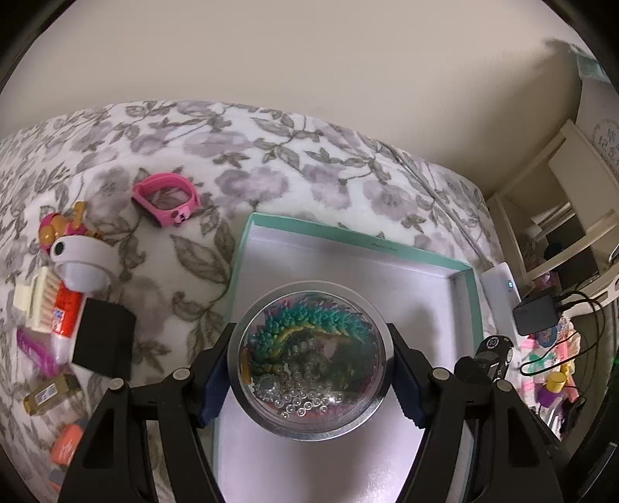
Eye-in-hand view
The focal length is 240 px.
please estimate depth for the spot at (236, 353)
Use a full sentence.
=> The distance between the lens and the spot at (236, 353) is 9 centimeters.
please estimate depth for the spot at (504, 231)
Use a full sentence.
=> The distance between the lens and the spot at (504, 231) is 36 centimeters.
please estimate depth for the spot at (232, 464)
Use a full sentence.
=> The distance between the lens and the spot at (232, 464) is 12 centimeters.
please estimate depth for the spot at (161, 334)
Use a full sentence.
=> The distance between the lens and the spot at (161, 334) is 14 centimeters.
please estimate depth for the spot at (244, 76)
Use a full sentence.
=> The distance between the lens and the spot at (244, 76) is 24 centimeters.
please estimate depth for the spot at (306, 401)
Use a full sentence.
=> The distance between the lens and the spot at (306, 401) is 9 centimeters.
